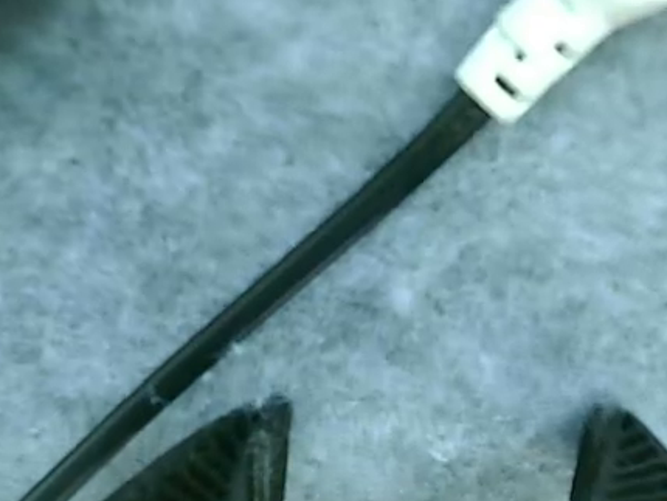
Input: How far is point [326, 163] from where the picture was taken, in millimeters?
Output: Its depth is about 110mm.
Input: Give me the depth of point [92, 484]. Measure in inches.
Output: Close to 5.3in.
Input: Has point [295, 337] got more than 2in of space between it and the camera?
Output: yep
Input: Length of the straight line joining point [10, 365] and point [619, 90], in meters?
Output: Estimated: 0.112m.
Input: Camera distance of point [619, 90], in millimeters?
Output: The camera is 105mm from point [619, 90].
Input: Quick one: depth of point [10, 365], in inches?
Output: Maybe 5.0in.
